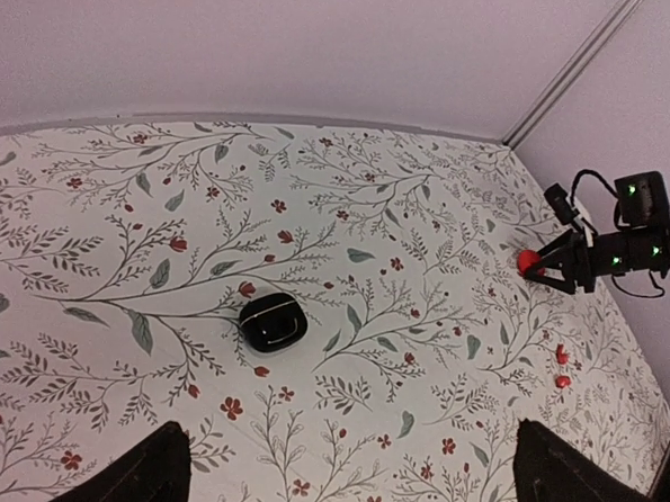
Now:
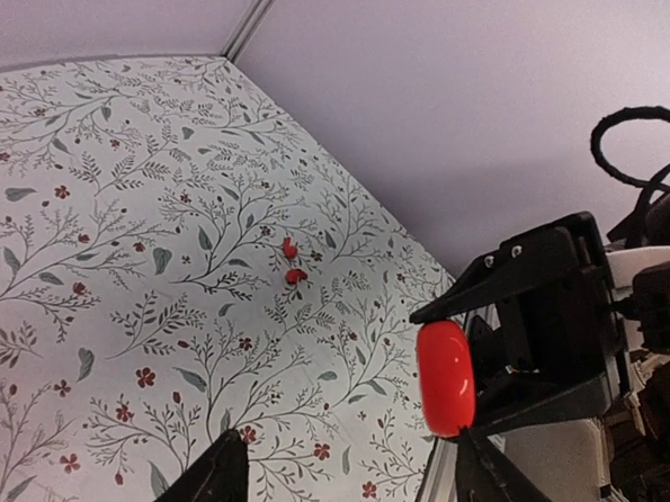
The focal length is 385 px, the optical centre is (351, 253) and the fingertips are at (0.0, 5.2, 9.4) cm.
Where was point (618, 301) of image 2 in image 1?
out of view
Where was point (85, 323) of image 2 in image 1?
[411, 390]
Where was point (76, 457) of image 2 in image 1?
[380, 499]
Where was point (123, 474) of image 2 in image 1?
out of view
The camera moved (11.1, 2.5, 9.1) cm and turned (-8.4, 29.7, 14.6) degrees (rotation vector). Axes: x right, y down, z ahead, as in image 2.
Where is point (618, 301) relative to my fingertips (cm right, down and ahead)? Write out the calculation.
Match in image 1: out of view, so can't triangulate
Depth by eye ≈ 16.0 cm
Right of the camera ≈ 13.4 cm
Down from the camera ≈ 2.4 cm
Offset = (right, down, depth) - fingertips = (13.4, 2.4, 16.0) - (0.0, 5.2, 9.4) = (13.4, -2.8, 6.6) cm
Would closing now pinch that exact spot? no
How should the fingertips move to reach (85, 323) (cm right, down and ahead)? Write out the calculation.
Match in image 1: (411, 390)
Lens distortion: too large to triangulate
Depth by eye ≈ 25.0 cm
Right of the camera ≈ -21.0 cm
Down from the camera ≈ 5.5 cm
Offset = (right, down, depth) - fingertips = (-21.0, 5.5, 25.0) - (0.0, 5.2, 9.4) = (-21.0, 0.3, 15.6) cm
Would closing now pinch that exact spot? no
